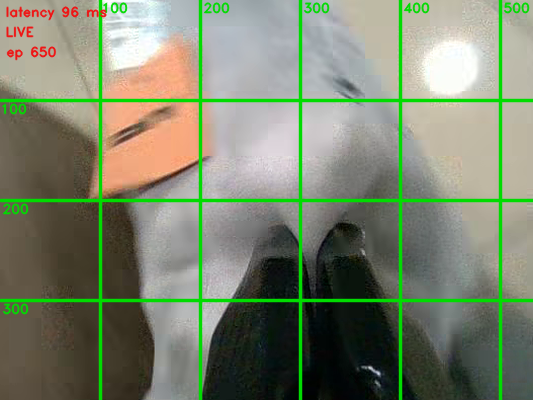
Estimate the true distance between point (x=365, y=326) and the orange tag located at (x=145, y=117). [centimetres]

11.6 cm.

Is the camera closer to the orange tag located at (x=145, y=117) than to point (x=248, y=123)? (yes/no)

No.

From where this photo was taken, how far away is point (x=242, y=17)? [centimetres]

14.9 cm.

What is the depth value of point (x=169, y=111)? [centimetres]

14.4 cm.

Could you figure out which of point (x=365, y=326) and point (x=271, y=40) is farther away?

Point (x=271, y=40).

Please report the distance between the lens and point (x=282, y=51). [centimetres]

13.4 cm.

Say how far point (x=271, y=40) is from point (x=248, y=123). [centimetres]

4.1 cm.

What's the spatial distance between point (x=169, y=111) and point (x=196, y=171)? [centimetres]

3.8 cm.

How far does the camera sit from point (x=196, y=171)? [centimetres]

11.7 cm.

